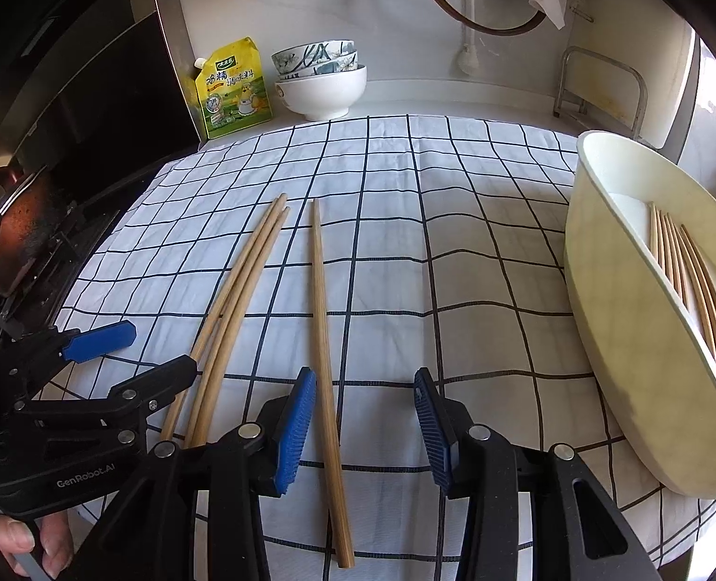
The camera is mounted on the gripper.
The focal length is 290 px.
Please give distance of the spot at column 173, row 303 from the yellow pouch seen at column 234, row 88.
about 42.9 cm
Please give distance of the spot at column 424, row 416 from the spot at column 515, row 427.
about 4.7 cm
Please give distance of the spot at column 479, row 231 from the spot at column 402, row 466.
about 15.2 cm
